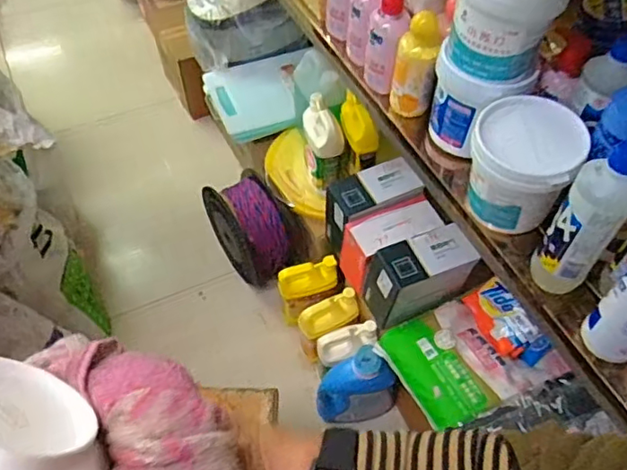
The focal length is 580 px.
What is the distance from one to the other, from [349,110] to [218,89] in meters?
0.50

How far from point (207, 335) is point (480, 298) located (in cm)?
69.7

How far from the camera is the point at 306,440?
0.35 meters

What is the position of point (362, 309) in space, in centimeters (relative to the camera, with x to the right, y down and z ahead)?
(11.3, 17.2, 132.1)

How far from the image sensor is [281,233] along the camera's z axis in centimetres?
145.8

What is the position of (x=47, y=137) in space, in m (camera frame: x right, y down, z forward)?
(-0.471, -0.172, 1.033)

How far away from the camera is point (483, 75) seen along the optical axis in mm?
706

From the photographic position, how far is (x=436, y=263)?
115.5 centimetres

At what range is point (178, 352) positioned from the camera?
1492 mm

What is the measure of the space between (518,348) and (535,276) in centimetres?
52.6

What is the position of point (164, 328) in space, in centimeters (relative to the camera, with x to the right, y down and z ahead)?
(-39.4, 24.8, 153.3)

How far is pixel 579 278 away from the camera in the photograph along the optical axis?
2.086 feet

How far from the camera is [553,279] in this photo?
0.66 metres

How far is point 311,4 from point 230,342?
0.85 meters

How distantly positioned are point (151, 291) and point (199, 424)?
1.39 meters

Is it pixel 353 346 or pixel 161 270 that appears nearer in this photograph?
pixel 353 346

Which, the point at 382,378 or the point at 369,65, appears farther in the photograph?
the point at 382,378

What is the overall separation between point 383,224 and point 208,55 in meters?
0.80

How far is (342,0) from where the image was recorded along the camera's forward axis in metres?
0.91

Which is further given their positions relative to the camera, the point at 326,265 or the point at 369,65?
the point at 326,265

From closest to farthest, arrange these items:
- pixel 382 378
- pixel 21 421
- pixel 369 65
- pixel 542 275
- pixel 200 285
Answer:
pixel 21 421 < pixel 542 275 < pixel 369 65 < pixel 382 378 < pixel 200 285

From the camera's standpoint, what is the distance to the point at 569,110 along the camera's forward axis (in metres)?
0.67

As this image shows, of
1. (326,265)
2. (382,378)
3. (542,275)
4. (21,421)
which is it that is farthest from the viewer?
(326,265)
